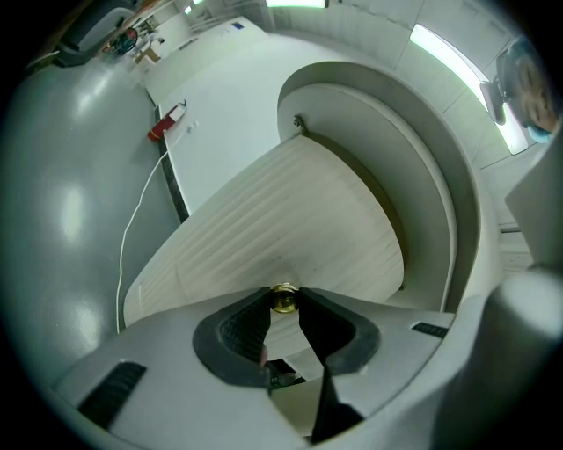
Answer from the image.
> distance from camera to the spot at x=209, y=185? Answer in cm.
75.9 centimeters
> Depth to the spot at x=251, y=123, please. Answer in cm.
75.4 centimeters
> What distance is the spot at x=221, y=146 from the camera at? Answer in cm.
77.0 centimeters
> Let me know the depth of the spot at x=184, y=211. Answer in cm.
76.4 centimeters
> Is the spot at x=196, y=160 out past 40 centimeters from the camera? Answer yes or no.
Yes
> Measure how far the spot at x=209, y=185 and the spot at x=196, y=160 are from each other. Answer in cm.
26.0 centimeters
